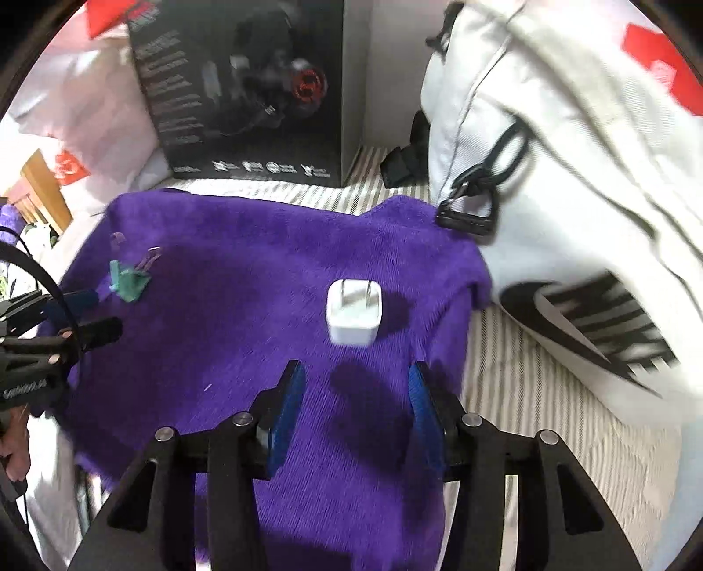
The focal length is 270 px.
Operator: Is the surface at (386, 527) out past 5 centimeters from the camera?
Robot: Yes
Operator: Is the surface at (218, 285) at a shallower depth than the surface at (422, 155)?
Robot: Yes
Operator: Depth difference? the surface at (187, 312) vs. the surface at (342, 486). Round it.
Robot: That's about 5 centimeters.
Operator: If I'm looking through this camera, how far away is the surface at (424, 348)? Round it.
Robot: It's about 15 centimeters away.
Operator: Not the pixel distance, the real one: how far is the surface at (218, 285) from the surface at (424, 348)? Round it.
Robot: roughly 14 centimeters
